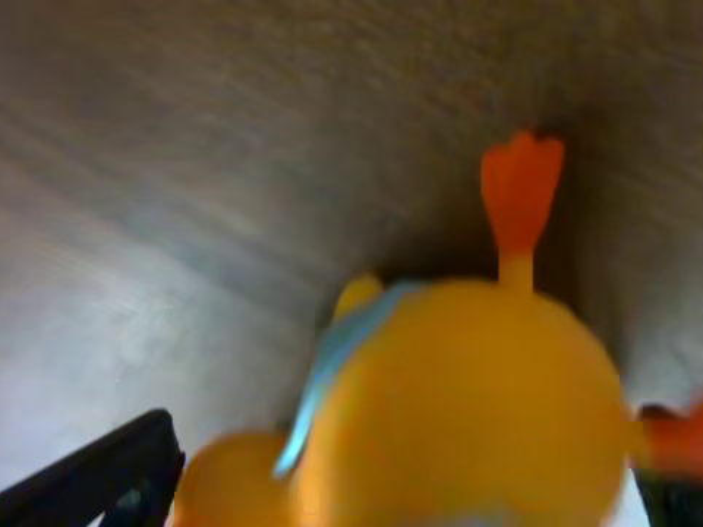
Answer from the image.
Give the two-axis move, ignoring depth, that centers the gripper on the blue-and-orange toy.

0.9 cm right / 2.2 cm up

